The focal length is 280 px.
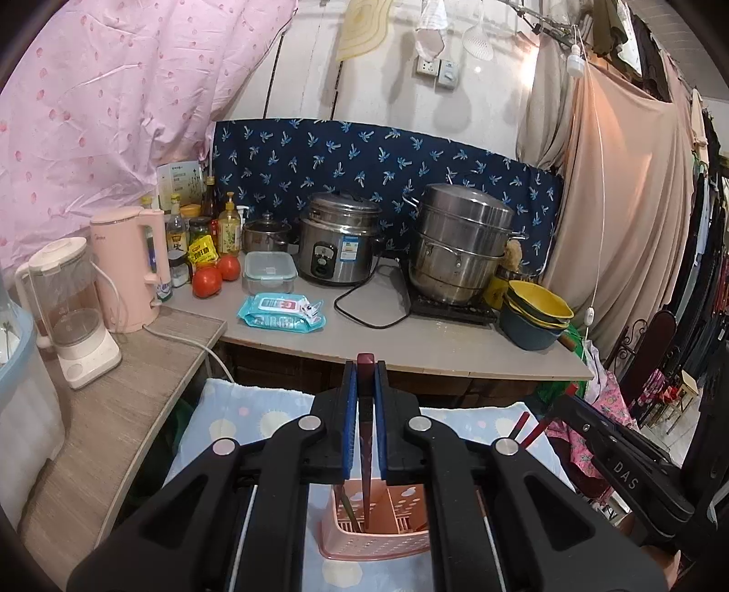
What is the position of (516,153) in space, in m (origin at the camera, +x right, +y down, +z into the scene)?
(0.678, -0.634, 1.003)

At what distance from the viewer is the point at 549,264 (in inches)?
38.22

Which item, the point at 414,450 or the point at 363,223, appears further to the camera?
the point at 363,223

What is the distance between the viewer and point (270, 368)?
71.1 centimetres

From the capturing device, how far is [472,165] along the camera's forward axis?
92.9 cm

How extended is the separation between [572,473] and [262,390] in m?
1.041

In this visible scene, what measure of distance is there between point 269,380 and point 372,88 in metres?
1.119

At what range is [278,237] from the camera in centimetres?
94.3

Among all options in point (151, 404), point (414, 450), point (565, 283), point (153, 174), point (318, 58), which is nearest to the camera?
point (414, 450)

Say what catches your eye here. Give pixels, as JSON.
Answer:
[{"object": "dark maroon chopstick", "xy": [366, 437]}, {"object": "pink utensil holder", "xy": [378, 533]}]

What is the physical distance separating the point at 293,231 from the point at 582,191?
1.185 metres

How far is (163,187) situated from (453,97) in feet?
3.808

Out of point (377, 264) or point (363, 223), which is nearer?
point (363, 223)

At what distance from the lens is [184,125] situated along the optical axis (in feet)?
2.196

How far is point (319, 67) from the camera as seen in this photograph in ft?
2.783

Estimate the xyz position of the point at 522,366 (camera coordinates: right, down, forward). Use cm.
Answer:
(42.4, 19.1, 65.5)

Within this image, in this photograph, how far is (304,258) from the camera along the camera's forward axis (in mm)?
828

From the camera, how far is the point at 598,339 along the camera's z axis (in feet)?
3.331
